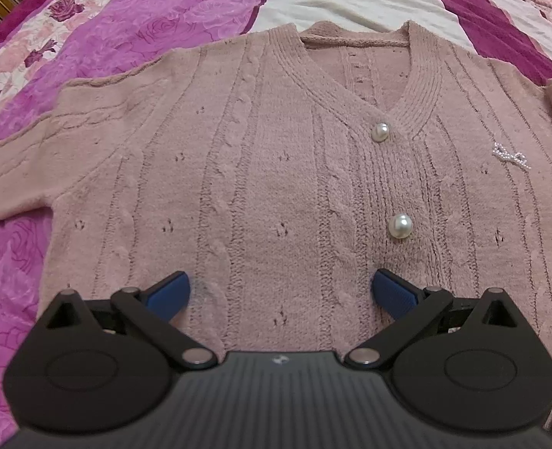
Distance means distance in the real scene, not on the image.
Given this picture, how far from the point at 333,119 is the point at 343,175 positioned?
0.174ft

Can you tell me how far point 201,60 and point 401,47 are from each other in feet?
0.69

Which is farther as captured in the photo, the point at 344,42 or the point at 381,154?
the point at 344,42

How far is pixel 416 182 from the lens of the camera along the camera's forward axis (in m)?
0.15

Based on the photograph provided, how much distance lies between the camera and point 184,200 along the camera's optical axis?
17.4cm

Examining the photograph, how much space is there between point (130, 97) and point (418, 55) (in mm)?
289

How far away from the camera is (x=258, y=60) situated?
0.768 ft

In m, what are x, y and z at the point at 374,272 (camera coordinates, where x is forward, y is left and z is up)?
(0.143, -0.052, -0.026)

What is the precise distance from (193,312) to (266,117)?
0.14 metres

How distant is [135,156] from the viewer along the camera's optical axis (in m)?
0.20

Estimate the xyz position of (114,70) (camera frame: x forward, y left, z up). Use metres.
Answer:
(0.267, 0.197, 0.180)

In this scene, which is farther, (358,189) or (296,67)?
(296,67)

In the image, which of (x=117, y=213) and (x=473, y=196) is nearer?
(x=473, y=196)

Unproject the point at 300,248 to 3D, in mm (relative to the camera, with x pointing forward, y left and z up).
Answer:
(157, -13, -13)

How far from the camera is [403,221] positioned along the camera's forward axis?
0.15m

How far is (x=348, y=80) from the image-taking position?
0.716ft

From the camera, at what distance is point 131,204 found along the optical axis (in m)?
0.18

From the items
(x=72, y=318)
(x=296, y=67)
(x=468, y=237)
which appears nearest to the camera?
(x=72, y=318)

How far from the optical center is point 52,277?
0.496ft

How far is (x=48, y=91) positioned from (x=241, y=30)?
296 mm

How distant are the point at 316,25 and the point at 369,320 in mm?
274

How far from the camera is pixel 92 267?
0.526 ft

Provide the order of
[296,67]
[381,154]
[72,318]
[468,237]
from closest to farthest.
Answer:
[72,318] < [468,237] < [381,154] < [296,67]
